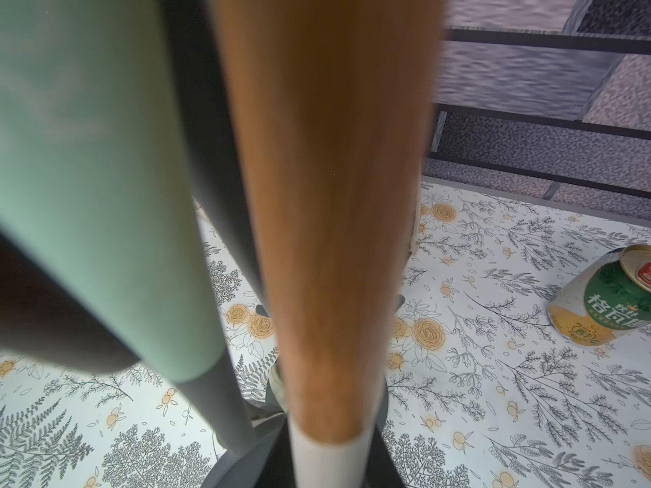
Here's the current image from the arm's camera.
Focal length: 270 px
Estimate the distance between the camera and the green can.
26.3 centimeters
